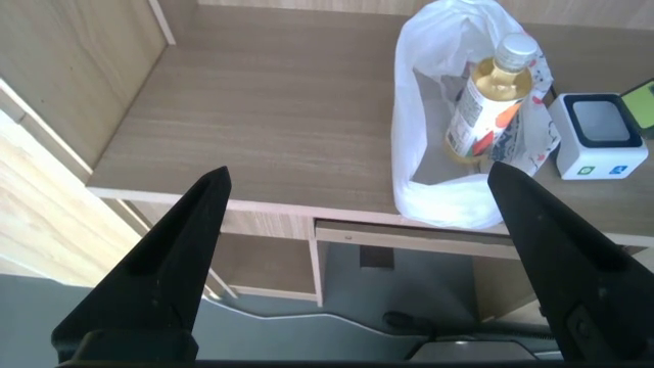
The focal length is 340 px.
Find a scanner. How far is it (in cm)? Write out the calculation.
Position in the image: (603, 143)
Edge pixels: (598, 93), (601, 179)
Span in pixels = sqrt((601 - 598)**2 + (179 - 93)**2) = 86 px
Actual span ~ 12.0 cm
Distance = focal length * actual span / span in pixels = 340 * 12.0 / 86 = 47.4 cm
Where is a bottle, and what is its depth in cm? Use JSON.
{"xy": [485, 97], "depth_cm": 38.4}
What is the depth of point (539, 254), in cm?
9.8
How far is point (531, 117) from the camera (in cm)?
44.2
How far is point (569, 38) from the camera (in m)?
0.638
